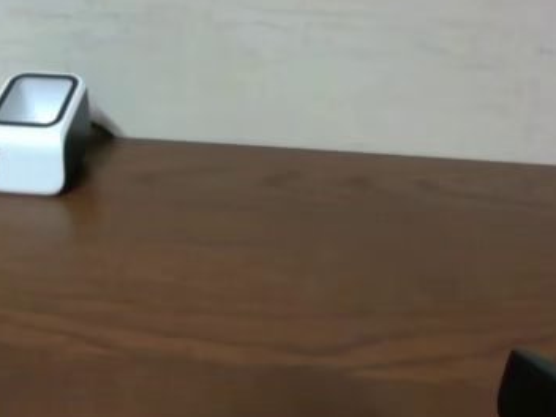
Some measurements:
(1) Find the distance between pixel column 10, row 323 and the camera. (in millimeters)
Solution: 322 millimeters
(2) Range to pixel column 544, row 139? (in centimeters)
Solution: 59.5 centimeters
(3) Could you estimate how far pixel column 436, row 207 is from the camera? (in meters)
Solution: 0.505 meters
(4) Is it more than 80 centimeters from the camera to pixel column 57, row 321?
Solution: No
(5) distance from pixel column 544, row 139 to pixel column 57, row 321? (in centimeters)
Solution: 53.7 centimeters
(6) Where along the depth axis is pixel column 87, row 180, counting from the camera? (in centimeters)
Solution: 49.9 centimeters
